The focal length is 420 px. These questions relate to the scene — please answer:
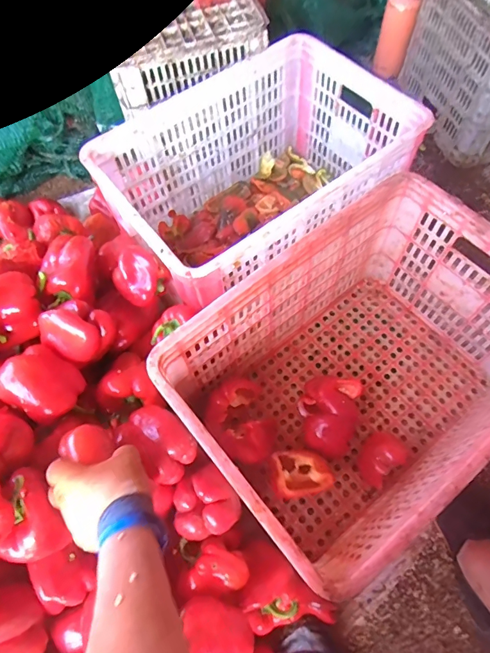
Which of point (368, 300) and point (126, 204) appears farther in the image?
point (368, 300)

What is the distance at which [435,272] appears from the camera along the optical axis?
28.60 inches

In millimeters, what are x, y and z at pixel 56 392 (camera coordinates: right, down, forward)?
(-241, 84, 534)

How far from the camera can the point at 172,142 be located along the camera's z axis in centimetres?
81.6

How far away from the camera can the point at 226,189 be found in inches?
39.24

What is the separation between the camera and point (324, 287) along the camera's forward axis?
77.2 centimetres

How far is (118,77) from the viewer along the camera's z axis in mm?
852

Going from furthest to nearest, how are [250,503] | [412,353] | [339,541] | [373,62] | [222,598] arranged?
[373,62] > [412,353] > [339,541] > [222,598] > [250,503]

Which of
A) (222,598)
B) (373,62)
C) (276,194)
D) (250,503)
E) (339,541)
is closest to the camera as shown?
(250,503)

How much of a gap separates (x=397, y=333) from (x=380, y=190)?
31.2 centimetres

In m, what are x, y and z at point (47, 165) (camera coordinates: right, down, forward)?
(-0.505, -0.413, 1.070)

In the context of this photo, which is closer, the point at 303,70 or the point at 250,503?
the point at 250,503

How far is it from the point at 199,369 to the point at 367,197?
1.205 feet

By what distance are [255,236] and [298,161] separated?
51.2 centimetres

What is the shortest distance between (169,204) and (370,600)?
828 mm

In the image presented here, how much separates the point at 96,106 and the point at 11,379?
2.464 ft

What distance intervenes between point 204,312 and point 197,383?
0.164 meters

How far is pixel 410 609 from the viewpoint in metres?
0.646

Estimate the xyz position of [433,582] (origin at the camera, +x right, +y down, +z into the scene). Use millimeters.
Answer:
(299, 405, 663)

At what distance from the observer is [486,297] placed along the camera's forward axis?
673mm

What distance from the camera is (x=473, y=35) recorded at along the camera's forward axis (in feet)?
2.784

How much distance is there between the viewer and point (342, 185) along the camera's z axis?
66.6 cm

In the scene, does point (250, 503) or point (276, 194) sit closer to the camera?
point (250, 503)
